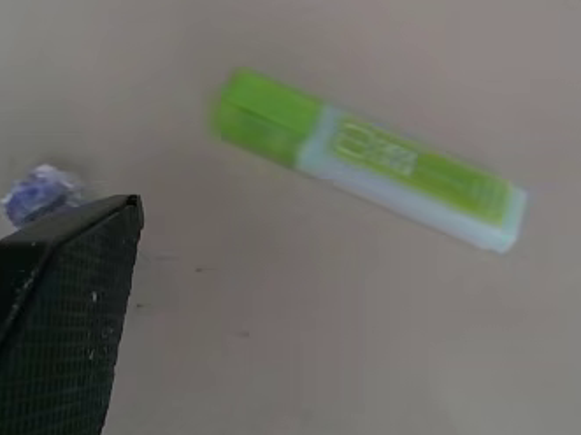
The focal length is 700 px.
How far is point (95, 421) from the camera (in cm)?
8.1
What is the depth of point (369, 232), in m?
0.222
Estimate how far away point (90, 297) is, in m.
0.080
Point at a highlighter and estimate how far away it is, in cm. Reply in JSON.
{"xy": [369, 160], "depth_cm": 22.2}
